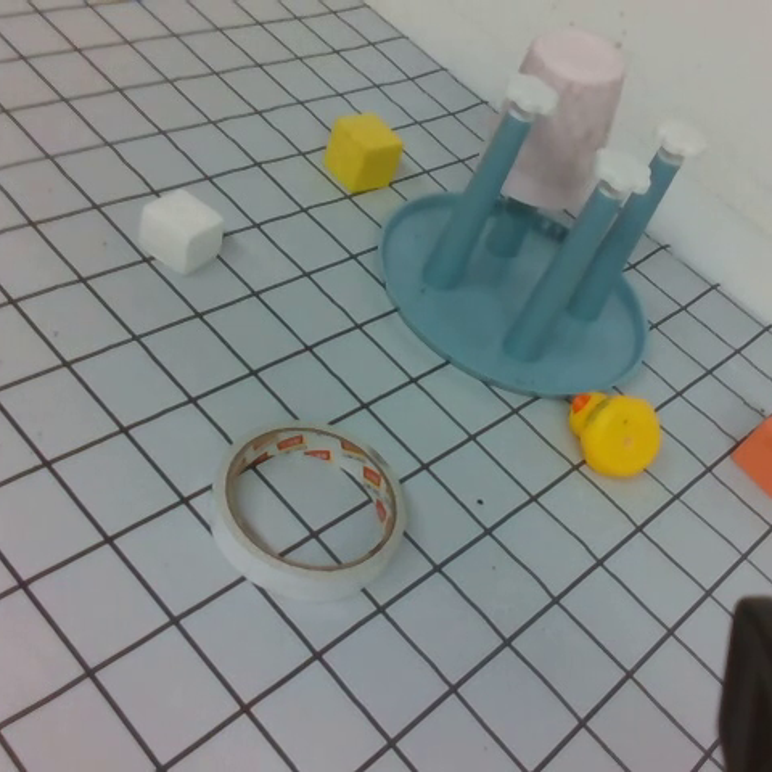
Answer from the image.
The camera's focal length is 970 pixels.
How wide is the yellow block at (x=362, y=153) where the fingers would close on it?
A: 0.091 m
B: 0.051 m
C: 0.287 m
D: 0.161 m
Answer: B
